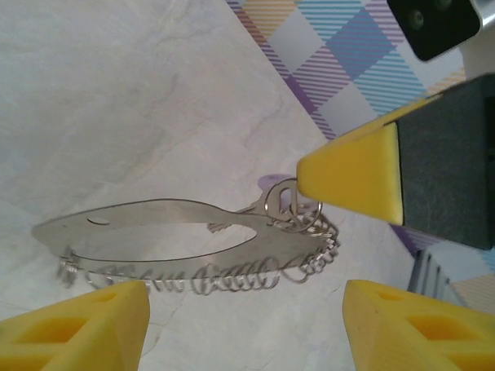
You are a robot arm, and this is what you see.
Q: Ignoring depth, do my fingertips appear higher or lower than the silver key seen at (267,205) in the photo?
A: The fingertips are lower in the photo.
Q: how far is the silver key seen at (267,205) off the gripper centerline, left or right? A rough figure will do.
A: That's 1 cm right.
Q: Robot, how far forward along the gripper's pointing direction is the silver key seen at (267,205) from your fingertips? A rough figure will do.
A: Around 6 cm to go.
